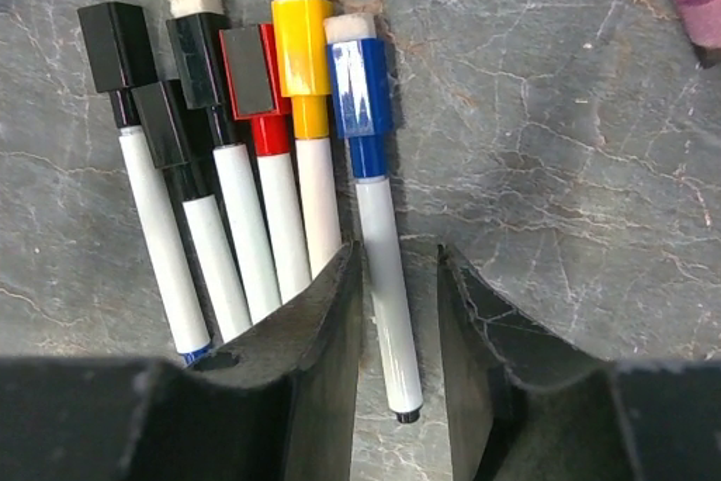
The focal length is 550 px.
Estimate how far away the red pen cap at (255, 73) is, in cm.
14.0
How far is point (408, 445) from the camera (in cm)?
16.7
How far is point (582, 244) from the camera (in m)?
0.14
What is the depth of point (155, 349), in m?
0.18
